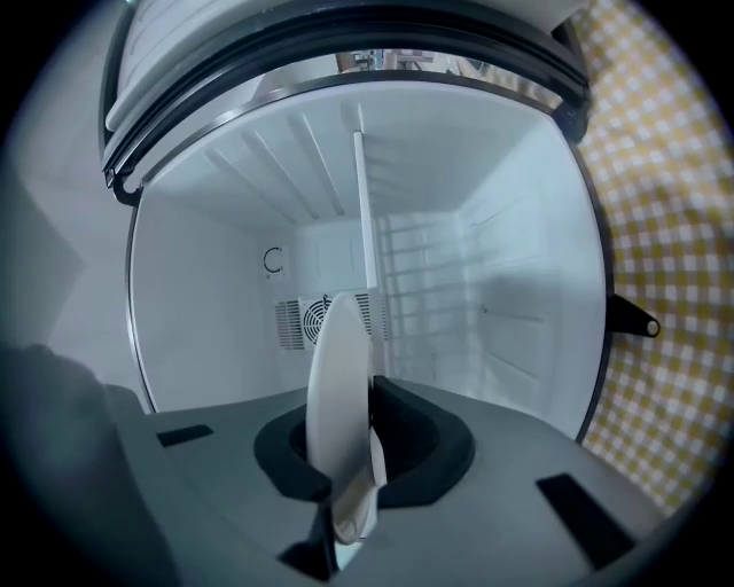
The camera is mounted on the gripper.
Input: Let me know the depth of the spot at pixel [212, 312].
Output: 194 millimeters
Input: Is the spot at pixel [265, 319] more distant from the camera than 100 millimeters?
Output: yes
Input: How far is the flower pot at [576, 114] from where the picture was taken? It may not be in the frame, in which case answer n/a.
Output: n/a
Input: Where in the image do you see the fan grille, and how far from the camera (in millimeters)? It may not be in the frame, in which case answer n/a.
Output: [301, 321], 289 millimeters
